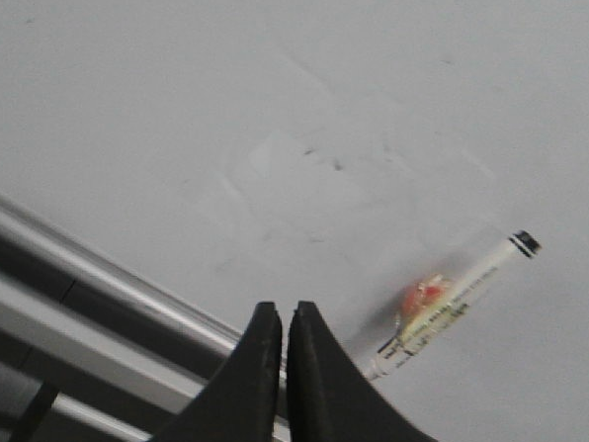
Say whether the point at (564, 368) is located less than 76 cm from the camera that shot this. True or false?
True.
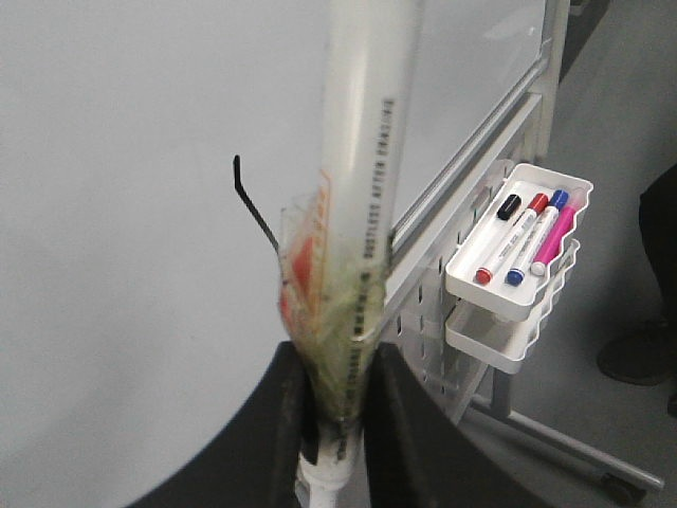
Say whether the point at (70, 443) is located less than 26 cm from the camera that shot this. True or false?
True.
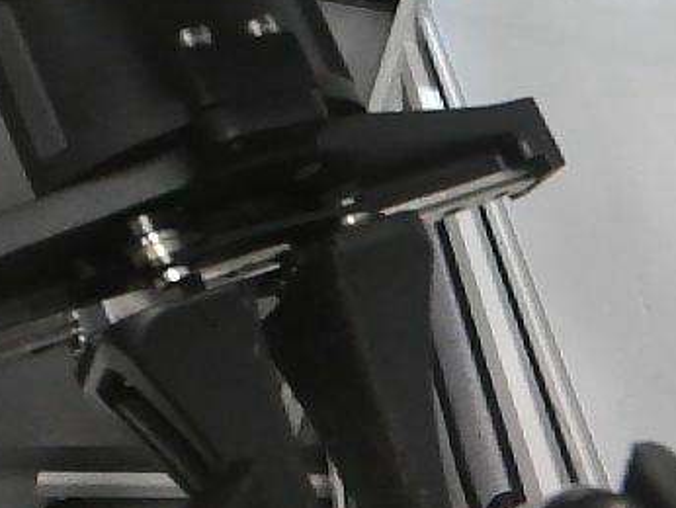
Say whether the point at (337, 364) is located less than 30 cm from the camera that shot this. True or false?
True.
